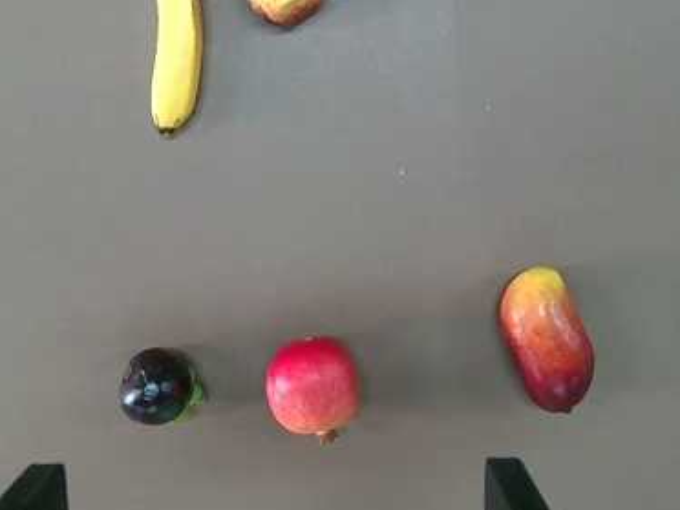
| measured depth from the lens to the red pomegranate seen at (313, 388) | 56 centimetres |
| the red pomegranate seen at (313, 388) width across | 7 centimetres |
